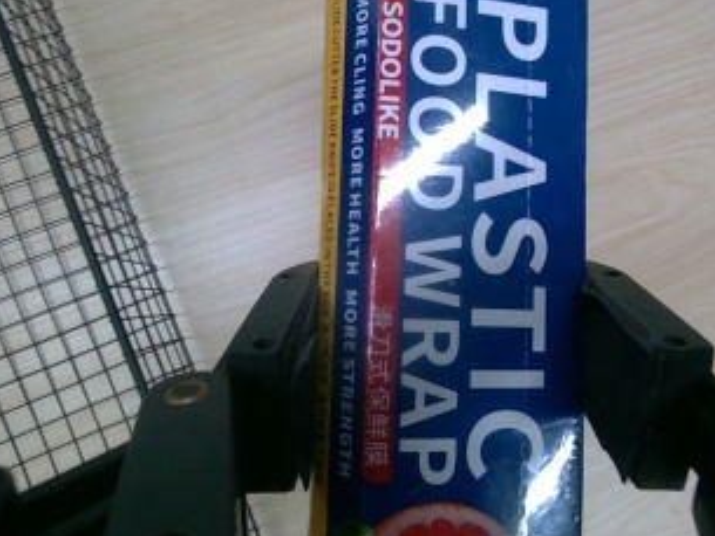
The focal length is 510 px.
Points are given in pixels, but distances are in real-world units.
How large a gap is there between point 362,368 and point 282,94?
8.64 inches

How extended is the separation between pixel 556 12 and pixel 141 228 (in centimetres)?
22.7

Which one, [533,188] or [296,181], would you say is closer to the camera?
[533,188]

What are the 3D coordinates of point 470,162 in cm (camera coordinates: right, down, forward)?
(2.0, -1.9, 9.0)

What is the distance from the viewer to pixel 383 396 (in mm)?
85

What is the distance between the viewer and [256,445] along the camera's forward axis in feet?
0.243

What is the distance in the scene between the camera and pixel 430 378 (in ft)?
0.282

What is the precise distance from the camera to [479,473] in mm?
85

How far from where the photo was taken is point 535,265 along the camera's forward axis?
0.090 metres

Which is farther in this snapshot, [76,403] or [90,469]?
[76,403]

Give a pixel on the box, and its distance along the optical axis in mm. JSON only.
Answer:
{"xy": [460, 268], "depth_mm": 88}

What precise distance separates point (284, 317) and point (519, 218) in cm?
4.5

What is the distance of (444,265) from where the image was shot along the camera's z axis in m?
0.088

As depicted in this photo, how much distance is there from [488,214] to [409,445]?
4.2 centimetres

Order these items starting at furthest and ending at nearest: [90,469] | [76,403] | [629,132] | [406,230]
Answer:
[629,132] > [76,403] > [406,230] > [90,469]

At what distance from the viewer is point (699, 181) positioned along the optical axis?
0.930 feet

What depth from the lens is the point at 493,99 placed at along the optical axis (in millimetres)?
92

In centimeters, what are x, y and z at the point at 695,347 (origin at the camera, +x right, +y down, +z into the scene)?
(4.6, 1.1, 6.6)
